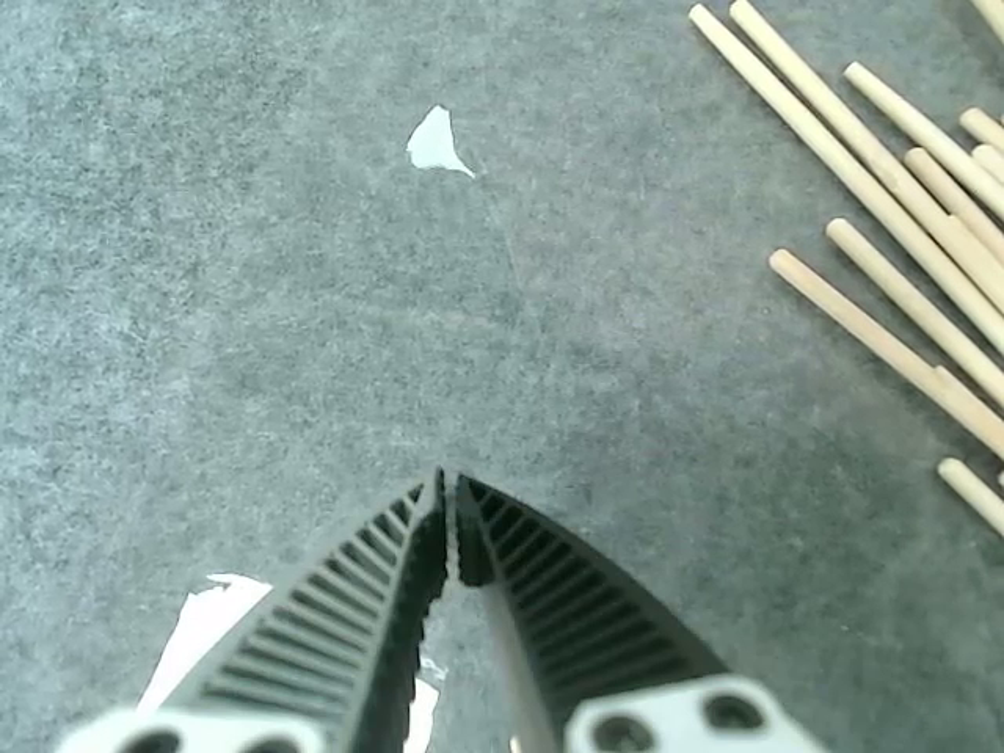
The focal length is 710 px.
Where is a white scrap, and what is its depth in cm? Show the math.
Position in the image: (436, 141)
Opposite edges: (409, 159), (453, 142)
Span in the image = sqrt((453 - 409)^2 + (159 - 142)^2) = 47 px
True span ≈ 1.4 cm
Distance from the camera = focal length * true span / span in the image = 710 * 1.4 / 47 = 21.1 cm
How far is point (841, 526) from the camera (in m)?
0.175
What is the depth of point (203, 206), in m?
0.208
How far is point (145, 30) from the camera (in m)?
0.222
